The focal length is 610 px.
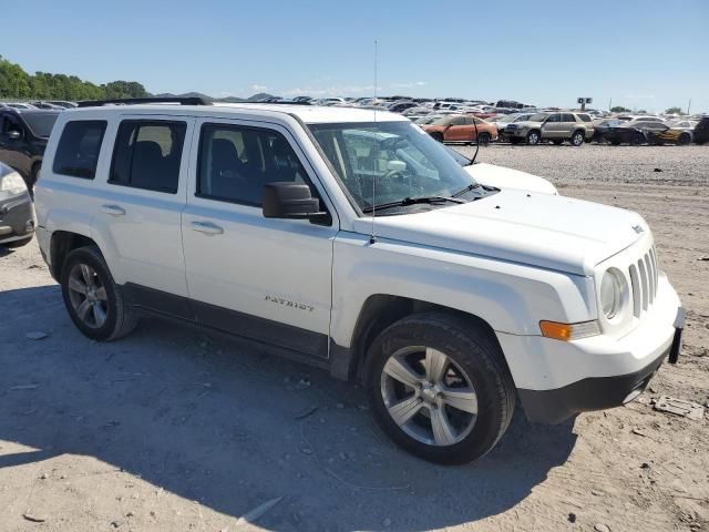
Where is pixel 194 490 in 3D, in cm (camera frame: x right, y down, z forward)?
(-85, 119, 326)

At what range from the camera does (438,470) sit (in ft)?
11.2

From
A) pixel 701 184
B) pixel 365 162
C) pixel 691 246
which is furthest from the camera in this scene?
pixel 701 184

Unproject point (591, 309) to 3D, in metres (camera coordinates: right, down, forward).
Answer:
(1.13, 0.21, 2.93)

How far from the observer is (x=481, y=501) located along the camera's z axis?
3168 millimetres

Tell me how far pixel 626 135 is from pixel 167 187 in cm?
3037

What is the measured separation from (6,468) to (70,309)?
2.04 meters

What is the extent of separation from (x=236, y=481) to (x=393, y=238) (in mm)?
1575

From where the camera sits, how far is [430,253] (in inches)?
128

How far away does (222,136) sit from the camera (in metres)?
4.16

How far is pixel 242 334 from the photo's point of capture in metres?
4.19

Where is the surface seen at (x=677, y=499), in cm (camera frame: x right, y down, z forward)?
(165, 119, 315)

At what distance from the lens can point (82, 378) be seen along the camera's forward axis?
4.54m

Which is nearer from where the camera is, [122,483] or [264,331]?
[122,483]

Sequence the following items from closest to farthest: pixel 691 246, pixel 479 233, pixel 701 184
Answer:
pixel 479 233
pixel 691 246
pixel 701 184

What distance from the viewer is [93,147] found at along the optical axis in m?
4.93

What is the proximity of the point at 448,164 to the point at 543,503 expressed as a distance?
2443 mm

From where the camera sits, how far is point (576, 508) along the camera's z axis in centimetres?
311

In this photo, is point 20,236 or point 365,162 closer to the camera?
point 365,162

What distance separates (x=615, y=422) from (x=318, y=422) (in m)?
1.88

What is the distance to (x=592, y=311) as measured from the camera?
2.94 m

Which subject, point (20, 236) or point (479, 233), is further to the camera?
point (20, 236)

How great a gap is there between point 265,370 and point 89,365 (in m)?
1.39
